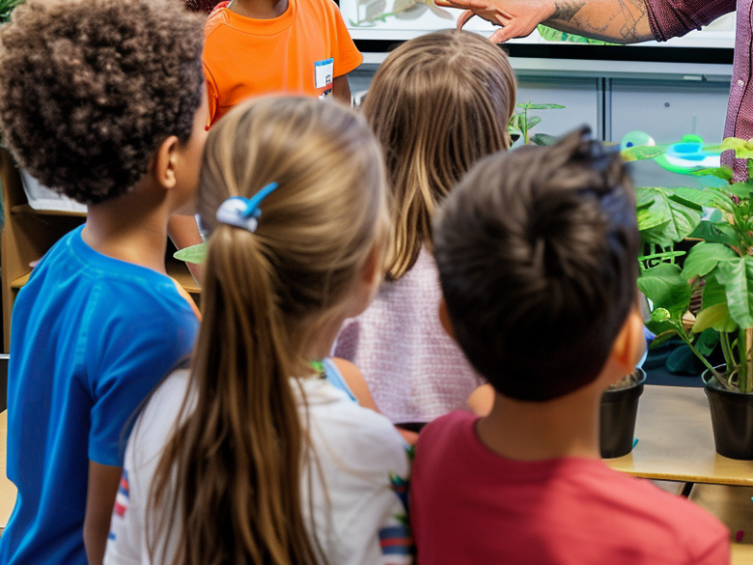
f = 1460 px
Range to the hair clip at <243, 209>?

1.23 meters

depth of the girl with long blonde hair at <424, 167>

1.49 meters

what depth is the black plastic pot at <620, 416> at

1.59 meters

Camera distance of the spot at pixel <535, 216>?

1.16 meters

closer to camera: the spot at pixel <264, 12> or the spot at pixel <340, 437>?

the spot at pixel <340, 437>

